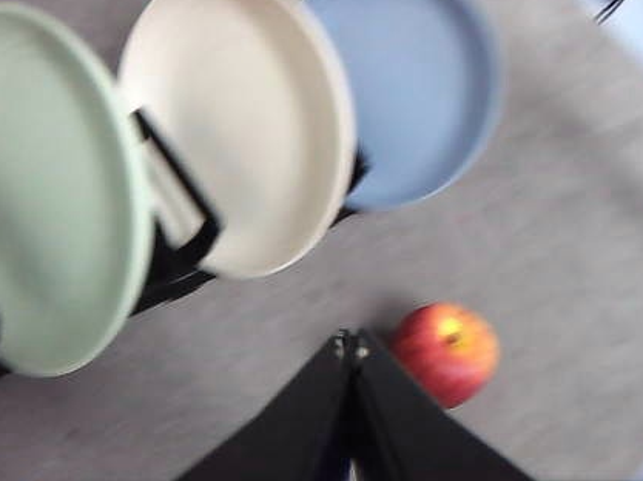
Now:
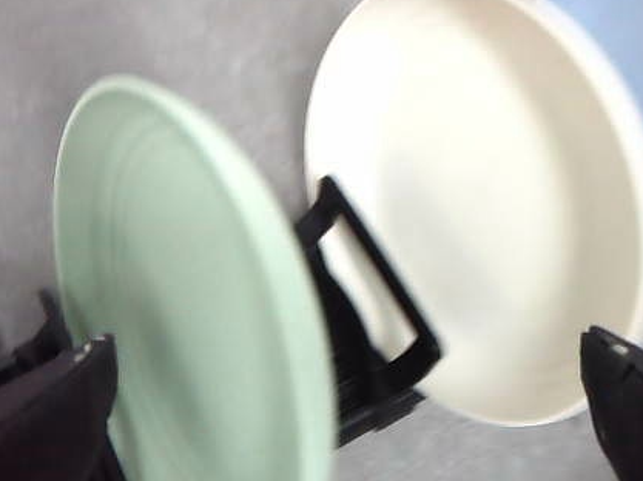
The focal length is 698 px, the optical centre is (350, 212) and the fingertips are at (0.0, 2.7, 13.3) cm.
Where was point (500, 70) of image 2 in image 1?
[261, 38]
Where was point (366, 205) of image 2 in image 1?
[167, 134]
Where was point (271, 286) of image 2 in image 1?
[116, 128]
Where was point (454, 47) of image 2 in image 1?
[231, 22]
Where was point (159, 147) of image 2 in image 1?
[23, 57]
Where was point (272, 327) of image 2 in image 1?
[113, 159]
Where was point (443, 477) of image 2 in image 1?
[219, 332]
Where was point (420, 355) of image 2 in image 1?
[206, 231]
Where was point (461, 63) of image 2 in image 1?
[237, 34]
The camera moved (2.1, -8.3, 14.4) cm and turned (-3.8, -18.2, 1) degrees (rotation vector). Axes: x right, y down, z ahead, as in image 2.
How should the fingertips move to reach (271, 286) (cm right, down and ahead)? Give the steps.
In image 1: (116, 128)
Lens distortion: small
Corrected for the turn = (116, 128) rotated by (3.8, 18.2, -1) degrees = (343, 88)
Shift in y = 88 - 286 = -198 px
Pixels from centre = 88 - 212 = -124 px
Depth = (focal length * move down - pixels from centre * move ahead) / shift = (698 * (-8.3) - (-124) * 14.4) / (-198) = (-5793.4 - (-1785.6)) / (-198) = -4007.8 / (-198) = 20.2 cm
Right of the camera = (x - centre x) * depth / focal length = (271 - 350) * 20.2 / 698 = -2.3 cm
Down from the camera = (y - centre y) * depth / focal length = (286 - 212) * 20.2 / 698 = 2.1 cm
From the fingertips = (right, down, depth) - fingertips = (-2.3, 2.1, 20.2) - (0.0, 2.7, 13.3) = (-2.3, -0.6, 6.9) cm
Between the fingers? no
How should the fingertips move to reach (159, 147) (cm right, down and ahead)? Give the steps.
In image 1: (23, 57)
Lens distortion: small
Corrected for the turn = (23, 57) rotated by (3.8, 18.2, -1) degrees = (260, 27)
Shift in y = 27 - 147 = -120 px
Pixels from centre = 27 - 212 = -185 px
Depth = (focal length * move down - pixels from centre * move ahead) / shift = (698 * (-8.3) - (-185) * 14.4) / (-120) = (-5793.4 - (-2664)) / (-120) = -3129.4 / (-120) = 26.1 cm
Right of the camera = (x - centre x) * depth / focal length = (159 - 350) * 26.1 / 698 = -7.1 cm
Down from the camera = (y - centre y) * depth / focal length = (147 - 212) * 26.1 / 698 = -2.4 cm
From the fingertips = (right, down, depth) - fingertips = (-7.1, -2.4, 26.1) - (0.0, 2.7, 13.3) = (-7.1, -5.1, 12.8) cm
Between the fingers? no
